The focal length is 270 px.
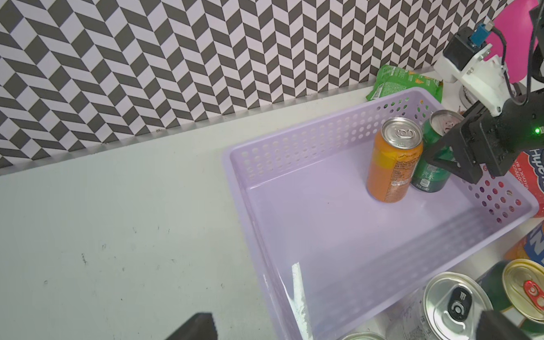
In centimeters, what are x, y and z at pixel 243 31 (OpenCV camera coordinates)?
(-4.0, -20.9, 45.9)

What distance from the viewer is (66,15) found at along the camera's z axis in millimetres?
407

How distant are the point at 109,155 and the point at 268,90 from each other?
0.286m

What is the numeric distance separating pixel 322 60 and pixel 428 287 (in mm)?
432

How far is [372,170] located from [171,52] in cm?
34.9

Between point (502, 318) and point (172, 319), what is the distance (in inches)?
14.24

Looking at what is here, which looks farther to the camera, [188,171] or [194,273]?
[188,171]

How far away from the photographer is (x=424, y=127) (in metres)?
0.343

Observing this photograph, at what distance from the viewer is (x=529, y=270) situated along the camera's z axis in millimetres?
221

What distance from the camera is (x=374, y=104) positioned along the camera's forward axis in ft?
1.367

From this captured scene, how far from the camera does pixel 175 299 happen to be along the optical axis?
1.225 ft

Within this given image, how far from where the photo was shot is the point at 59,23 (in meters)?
0.413

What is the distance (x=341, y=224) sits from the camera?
0.394 metres

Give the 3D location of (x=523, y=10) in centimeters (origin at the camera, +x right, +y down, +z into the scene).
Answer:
(35.2, -21.3, 31.7)

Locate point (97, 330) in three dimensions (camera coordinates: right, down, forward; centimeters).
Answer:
(-19.0, 16.9, 37.0)

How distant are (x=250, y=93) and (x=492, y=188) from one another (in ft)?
1.437

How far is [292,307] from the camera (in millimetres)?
343

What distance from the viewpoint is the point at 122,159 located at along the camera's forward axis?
517 millimetres

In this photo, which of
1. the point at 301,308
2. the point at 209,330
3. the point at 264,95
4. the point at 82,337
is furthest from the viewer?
the point at 264,95

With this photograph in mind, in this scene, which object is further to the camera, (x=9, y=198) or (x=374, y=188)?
(x=9, y=198)

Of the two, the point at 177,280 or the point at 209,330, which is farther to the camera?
the point at 177,280

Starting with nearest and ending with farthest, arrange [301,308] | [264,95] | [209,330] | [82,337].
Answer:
[209,330]
[301,308]
[82,337]
[264,95]

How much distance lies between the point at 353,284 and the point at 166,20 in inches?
16.83
